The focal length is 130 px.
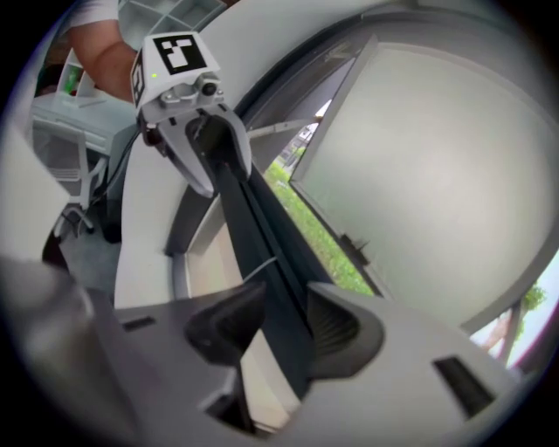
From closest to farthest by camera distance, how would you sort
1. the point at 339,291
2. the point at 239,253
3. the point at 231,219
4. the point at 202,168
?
the point at 339,291
the point at 202,168
the point at 239,253
the point at 231,219

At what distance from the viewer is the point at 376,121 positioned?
1.013 ft

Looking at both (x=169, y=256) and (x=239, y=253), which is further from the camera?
(x=169, y=256)

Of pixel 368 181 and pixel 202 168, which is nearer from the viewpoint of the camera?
pixel 202 168

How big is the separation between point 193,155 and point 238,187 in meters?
0.115

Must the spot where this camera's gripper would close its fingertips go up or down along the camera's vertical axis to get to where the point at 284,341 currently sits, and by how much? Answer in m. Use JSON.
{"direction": "down", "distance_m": 0.082}

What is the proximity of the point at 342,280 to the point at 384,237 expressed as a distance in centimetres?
76.7

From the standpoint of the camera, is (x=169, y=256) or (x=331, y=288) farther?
(x=169, y=256)

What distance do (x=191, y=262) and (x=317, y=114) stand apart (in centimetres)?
96.6

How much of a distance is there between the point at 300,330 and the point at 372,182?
16.30 inches

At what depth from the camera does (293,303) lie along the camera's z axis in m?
0.115

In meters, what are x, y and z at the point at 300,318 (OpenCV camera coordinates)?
(0.017, 0.096, 0.109)

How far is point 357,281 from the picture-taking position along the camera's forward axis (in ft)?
2.865

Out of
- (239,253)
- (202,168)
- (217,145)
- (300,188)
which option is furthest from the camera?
(300,188)

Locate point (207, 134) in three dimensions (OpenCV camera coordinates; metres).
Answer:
(-0.102, -0.115, 0.147)

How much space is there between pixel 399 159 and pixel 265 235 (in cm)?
41.1

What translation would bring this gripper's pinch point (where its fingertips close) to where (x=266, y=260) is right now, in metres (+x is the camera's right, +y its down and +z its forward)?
(-0.011, -0.005, 0.040)

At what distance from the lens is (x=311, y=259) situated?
0.123m

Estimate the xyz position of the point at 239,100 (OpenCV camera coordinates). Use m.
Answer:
(-0.140, -0.389, 0.332)

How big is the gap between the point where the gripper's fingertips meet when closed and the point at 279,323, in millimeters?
64

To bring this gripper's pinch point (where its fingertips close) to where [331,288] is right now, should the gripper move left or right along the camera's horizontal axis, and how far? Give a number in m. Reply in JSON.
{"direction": "right", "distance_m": 0.042}

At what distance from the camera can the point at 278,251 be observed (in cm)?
14.5

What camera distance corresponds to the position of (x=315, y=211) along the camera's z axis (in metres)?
0.471

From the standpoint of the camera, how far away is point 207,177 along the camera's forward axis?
0.404ft

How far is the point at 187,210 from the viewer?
1.637 feet

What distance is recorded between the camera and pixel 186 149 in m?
0.107

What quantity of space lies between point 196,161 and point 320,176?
470mm
